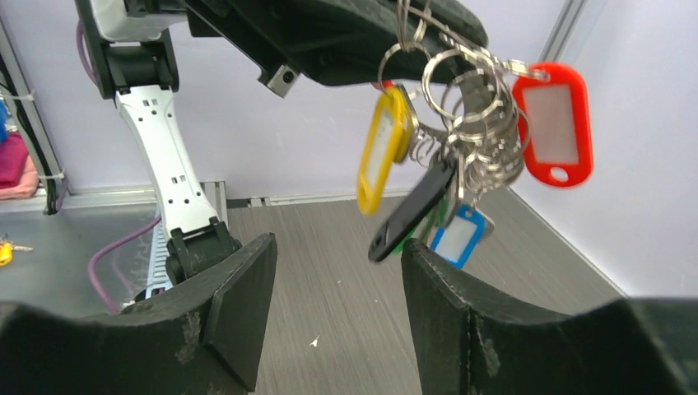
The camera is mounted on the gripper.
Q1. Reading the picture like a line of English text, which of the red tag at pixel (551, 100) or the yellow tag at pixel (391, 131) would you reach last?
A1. the red tag

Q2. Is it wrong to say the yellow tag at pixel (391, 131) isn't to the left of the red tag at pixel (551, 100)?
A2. yes

